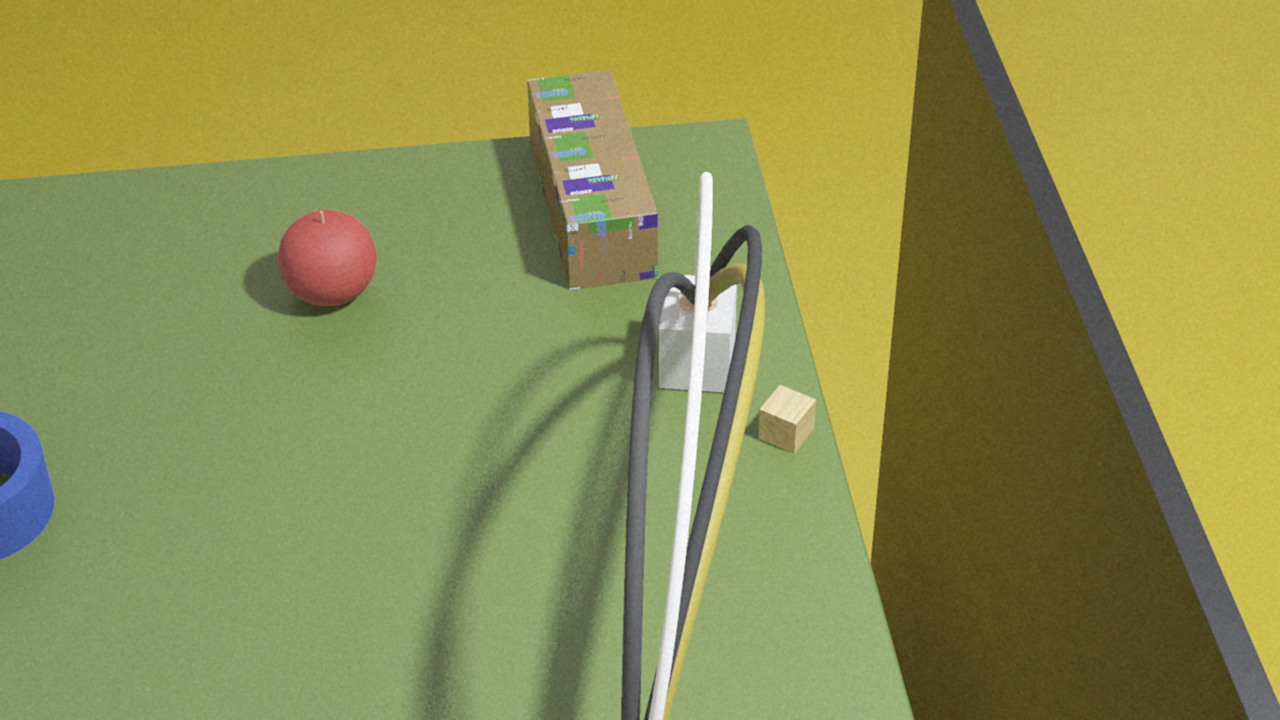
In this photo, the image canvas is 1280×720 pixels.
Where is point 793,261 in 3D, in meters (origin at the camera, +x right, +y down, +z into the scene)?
(0.194, -0.125, 2.843)

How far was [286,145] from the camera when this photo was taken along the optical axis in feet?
9.94

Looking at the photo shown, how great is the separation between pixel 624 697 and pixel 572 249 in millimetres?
531

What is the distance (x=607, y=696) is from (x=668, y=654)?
21.6 centimetres

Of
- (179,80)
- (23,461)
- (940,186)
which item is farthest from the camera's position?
(179,80)

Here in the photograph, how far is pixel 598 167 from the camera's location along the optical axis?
172.5 centimetres

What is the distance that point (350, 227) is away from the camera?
1.67 metres

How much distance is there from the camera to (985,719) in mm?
1850

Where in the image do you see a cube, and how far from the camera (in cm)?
[787, 419], 157.0 cm

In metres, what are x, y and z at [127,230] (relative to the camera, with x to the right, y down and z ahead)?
(-0.404, -0.102, 1.774)

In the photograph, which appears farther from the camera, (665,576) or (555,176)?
(555,176)

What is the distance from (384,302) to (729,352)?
28.1 cm

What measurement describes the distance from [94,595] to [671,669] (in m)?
0.45

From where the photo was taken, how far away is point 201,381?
5.396ft

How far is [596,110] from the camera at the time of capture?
5.836ft

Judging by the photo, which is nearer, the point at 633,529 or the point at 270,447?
the point at 633,529

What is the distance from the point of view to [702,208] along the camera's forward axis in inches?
53.32

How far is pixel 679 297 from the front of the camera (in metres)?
1.61
